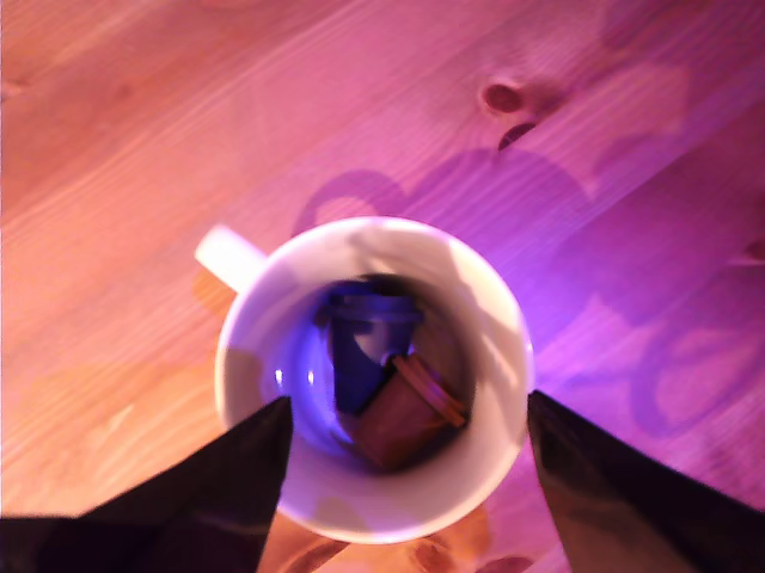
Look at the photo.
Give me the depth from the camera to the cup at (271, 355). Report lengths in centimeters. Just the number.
16.9
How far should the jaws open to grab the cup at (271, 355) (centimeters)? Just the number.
8.1
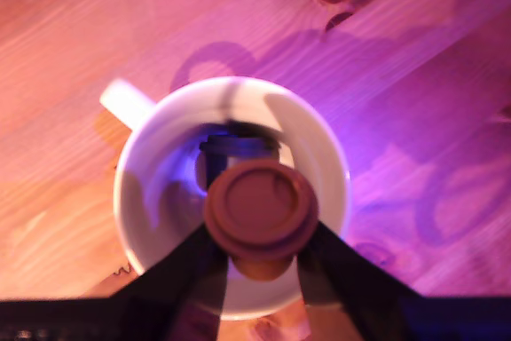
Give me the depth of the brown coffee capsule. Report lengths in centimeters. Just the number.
10.6
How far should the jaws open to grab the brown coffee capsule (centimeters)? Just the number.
2.9
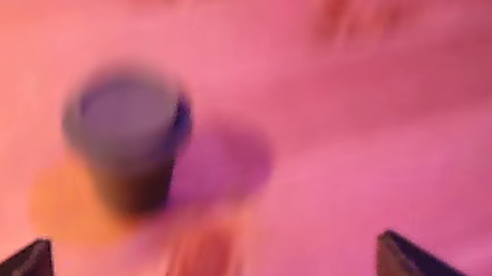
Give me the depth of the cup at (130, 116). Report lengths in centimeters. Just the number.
19.7
